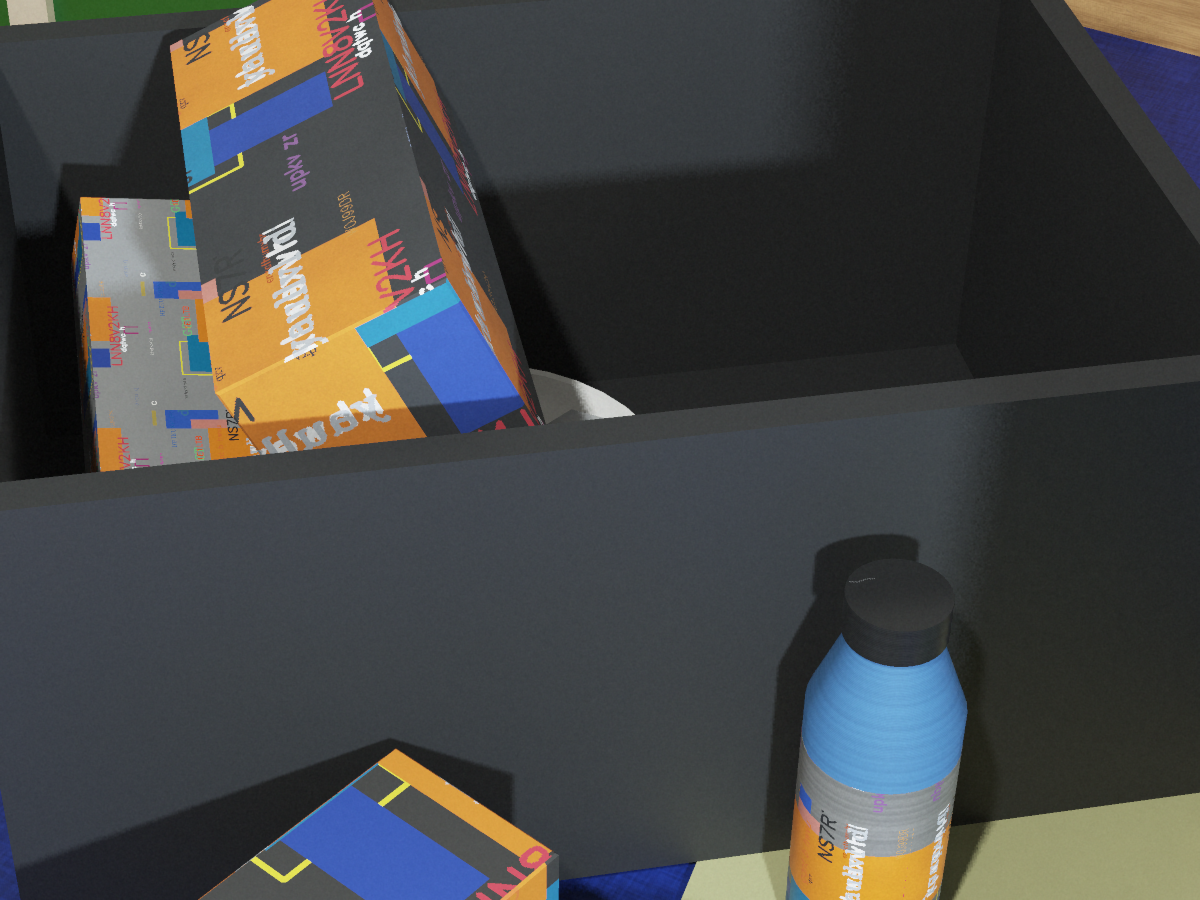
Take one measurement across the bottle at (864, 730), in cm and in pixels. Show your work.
Real size ≈ 4.4 cm
Endpoints: (802, 725), (962, 740)
Size in the image = sqrt((962 - 802)^2 + (740 - 725)^2) = 161 px
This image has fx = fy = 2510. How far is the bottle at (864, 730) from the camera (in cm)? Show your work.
Distance from the camera = focal length * real size / size in the image = 2510 * 4.4 / 161 = 68.6 cm
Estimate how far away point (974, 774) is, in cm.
78.6
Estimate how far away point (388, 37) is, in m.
0.796
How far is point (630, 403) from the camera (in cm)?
96.6
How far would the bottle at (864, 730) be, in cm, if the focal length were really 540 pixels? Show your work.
Distance from the camera = focal length * real size / size in the image = 540 * 4.4 / 161 = 14.8 cm
